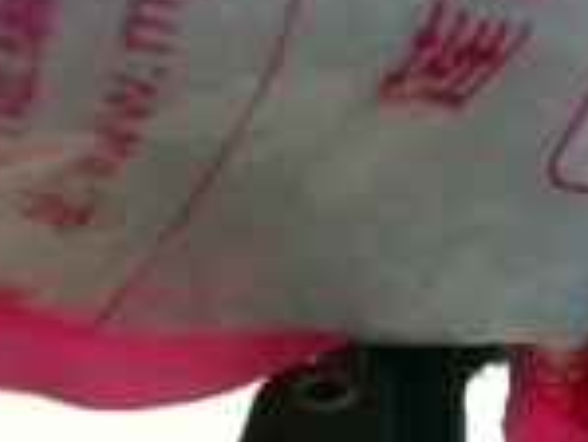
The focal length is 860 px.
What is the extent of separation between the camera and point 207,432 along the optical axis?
0.187 meters

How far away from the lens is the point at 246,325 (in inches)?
2.93

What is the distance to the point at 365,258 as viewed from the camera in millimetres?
70

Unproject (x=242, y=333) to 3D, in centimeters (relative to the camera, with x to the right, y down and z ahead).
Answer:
(-0.4, 0.9, 7.5)

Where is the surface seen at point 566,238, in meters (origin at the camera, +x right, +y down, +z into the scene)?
(0.023, 0.002, 0.070)

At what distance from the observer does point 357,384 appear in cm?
7.3

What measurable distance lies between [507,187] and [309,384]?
2.4cm

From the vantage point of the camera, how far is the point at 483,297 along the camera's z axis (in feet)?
0.241

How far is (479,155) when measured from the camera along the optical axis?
0.065 metres

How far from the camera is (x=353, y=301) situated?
7.4cm

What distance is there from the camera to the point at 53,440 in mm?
183
